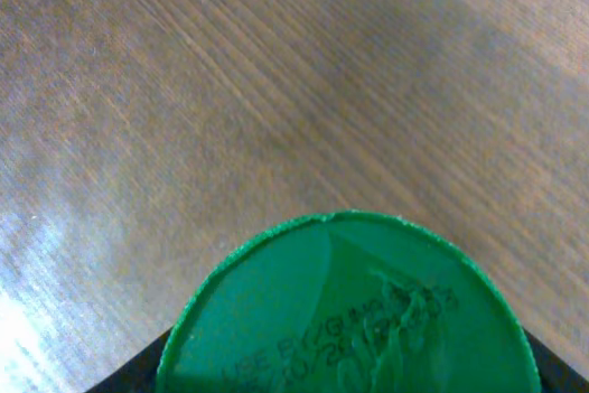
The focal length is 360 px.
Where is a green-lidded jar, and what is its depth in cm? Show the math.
Position in the image: (346, 310)
Opposite edges: (187, 306), (506, 304)
Span in pixels = sqrt((506 - 187)**2 + (306 - 304)**2) = 319 px
Actual span ~ 5.7 cm
Depth = focal length * actual span / span in pixels = 360 * 5.7 / 319 = 6.4 cm
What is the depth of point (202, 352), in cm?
6.5
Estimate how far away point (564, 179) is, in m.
0.146
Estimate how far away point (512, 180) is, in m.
0.149
